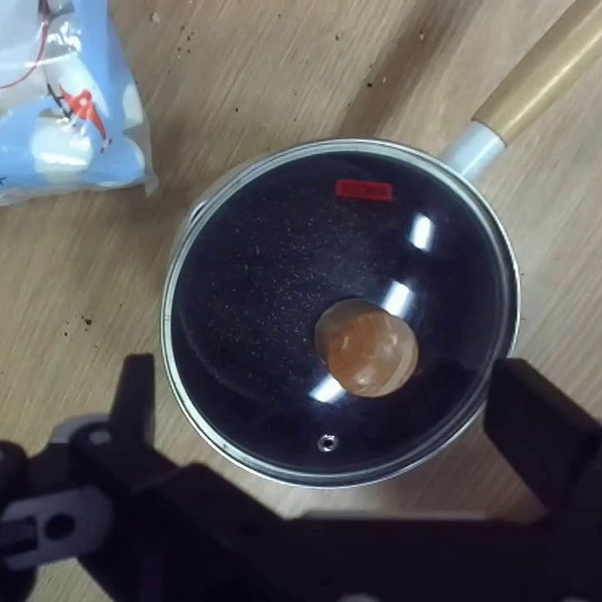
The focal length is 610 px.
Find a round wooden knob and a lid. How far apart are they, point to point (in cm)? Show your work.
Round wooden knob: pixel (365, 339), depth ≈ 23.3 cm
Lid: pixel (347, 220), depth ≈ 26.6 cm
Gap in the image plane ≈ 5.0 cm
Depth gap = 26.6 − 23.3 = 3.3 cm
Straight-line distance = √(gap in the image plane² + depth gap²) = √(5.0² + 3.3²) = 6.0 cm
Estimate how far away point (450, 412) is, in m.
0.291
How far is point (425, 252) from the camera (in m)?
0.272
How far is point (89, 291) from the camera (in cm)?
35.8
